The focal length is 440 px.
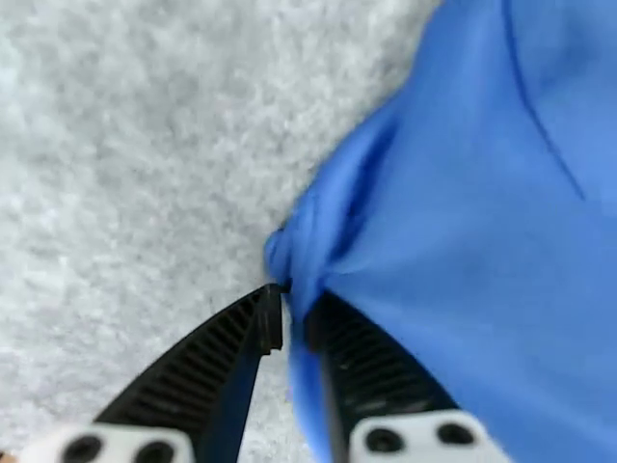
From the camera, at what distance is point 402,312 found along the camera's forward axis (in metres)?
0.127

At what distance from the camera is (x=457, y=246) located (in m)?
0.111

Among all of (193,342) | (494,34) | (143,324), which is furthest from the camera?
(143,324)

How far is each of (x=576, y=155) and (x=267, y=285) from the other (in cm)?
7.8

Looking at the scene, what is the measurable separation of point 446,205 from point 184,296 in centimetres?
7.6

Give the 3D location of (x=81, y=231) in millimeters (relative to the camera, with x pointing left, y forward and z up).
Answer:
(54, 110, -1)

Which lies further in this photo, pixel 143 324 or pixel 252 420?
pixel 252 420

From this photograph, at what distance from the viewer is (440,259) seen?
0.374ft

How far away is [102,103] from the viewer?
0.089 m

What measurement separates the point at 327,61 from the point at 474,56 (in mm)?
27

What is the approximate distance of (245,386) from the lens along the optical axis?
0.344 feet

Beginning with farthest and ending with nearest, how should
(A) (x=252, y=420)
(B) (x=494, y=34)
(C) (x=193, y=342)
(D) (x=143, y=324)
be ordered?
1. (A) (x=252, y=420)
2. (D) (x=143, y=324)
3. (C) (x=193, y=342)
4. (B) (x=494, y=34)

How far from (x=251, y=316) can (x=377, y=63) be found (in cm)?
6.9

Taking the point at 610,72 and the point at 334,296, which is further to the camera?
the point at 334,296

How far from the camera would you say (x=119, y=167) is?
0.323 feet

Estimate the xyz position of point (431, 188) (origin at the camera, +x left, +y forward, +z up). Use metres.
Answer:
(-0.031, 0.100, 0.009)

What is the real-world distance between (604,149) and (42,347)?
164 mm

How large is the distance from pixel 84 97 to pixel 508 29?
3.20 inches

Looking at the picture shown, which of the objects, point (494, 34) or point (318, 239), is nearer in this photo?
point (494, 34)

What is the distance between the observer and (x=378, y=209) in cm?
10.3

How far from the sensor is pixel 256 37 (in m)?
0.081

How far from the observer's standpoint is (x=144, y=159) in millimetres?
97

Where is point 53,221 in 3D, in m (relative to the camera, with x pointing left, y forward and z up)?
(0.060, 0.108, 0.001)
